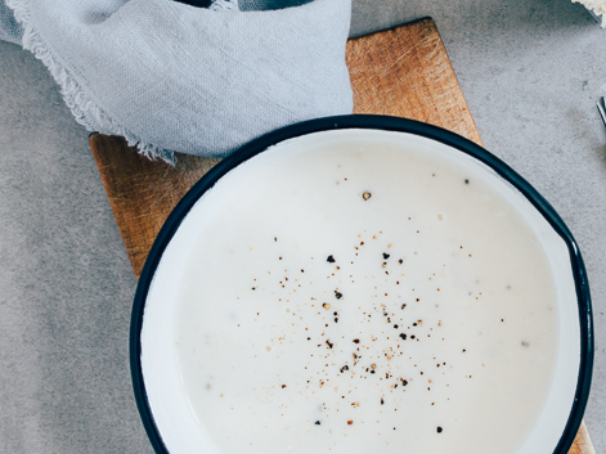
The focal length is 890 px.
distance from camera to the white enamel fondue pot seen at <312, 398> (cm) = 32.5
